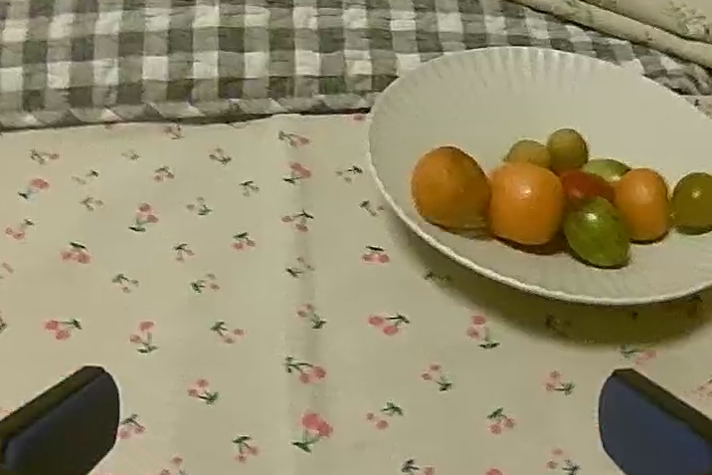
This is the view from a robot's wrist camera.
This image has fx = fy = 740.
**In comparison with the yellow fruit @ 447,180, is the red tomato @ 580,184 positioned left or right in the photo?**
Right

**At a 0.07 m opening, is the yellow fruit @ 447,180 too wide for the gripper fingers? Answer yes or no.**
No

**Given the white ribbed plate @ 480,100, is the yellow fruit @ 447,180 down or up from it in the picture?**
Down

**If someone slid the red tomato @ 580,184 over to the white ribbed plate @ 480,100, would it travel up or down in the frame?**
Up

